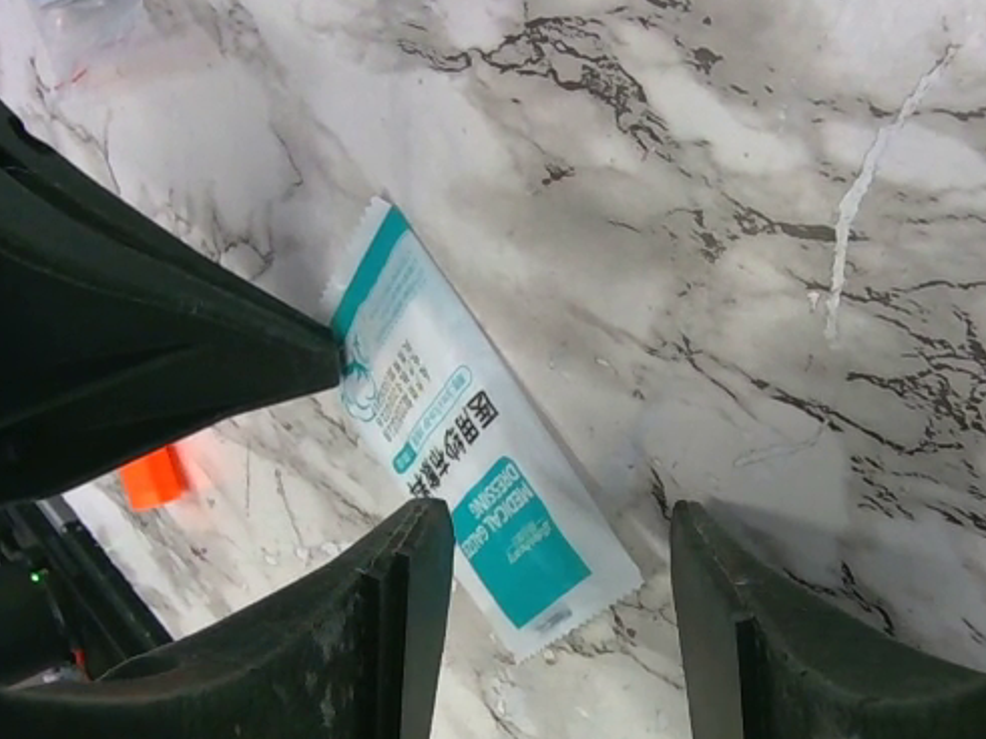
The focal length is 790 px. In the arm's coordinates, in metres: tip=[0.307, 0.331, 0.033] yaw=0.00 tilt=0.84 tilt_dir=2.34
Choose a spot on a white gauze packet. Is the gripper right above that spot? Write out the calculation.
White gauze packet: at (436, 406)
Where the gripper would land: (613, 491)
Offset right in the image ~ -0.052 m
Offset up in the image ~ 0.010 m
Image right, in the arm's axes = (cos(yaw), sin(yaw)) = (cos(0.00), sin(0.00)) = (1.000, 0.000)
Image up, in the arm's axes = (-sin(yaw), cos(yaw)) = (0.000, 1.000)
Move = offset right * image right + offset up * image up = -0.052 * (1.000, 0.000) + 0.010 * (0.000, 1.000) = (-0.052, 0.010) m
Target = tip + move = (0.307, 0.331) + (-0.052, 0.010) = (0.255, 0.341) m
Distance to move = sqrt((-0.052)**2 + 0.010**2) = 0.053 m
Lined up (within 0.02 m)? 0.053 >= 0.02, so no
